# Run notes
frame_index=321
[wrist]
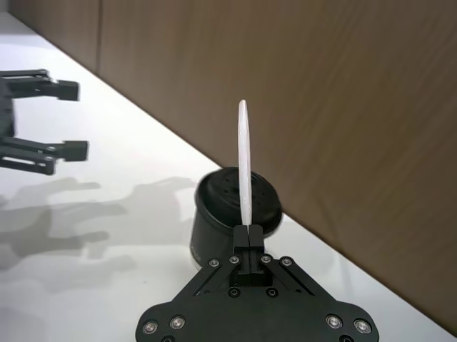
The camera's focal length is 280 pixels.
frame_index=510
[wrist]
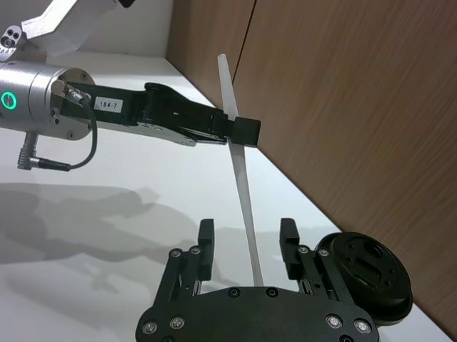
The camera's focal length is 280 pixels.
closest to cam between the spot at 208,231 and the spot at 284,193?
the spot at 208,231
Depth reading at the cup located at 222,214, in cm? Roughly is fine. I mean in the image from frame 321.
about 25 centimetres
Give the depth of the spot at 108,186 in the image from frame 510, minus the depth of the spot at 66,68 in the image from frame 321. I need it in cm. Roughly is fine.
-18 centimetres
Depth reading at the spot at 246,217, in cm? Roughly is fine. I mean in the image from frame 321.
about 18 centimetres
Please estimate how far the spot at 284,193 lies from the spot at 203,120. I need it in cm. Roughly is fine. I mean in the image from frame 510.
about 30 centimetres
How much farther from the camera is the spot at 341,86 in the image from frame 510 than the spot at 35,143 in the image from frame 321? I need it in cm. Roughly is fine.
19 centimetres
